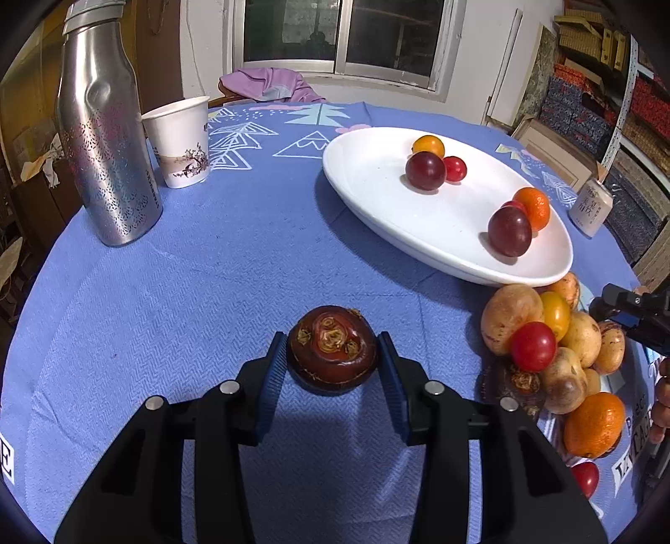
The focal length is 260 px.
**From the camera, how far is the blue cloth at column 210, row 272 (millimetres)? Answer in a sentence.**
In camera coordinates, the blue cloth at column 210, row 272 has a depth of 156 millimetres.

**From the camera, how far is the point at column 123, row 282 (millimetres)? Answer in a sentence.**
In camera coordinates, the point at column 123, row 282 has a depth of 141 millimetres.

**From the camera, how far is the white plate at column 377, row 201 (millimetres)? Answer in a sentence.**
In camera coordinates, the white plate at column 377, row 201 has a depth of 209 millimetres.

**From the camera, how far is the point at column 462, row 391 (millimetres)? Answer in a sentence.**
In camera coordinates, the point at column 462, row 391 has a depth of 119 millimetres.

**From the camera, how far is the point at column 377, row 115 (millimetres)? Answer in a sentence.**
In camera coordinates, the point at column 377, row 115 has a depth of 404 millimetres.

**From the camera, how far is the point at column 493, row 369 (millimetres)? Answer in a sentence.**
In camera coordinates, the point at column 493, row 369 has a depth of 115 millimetres.

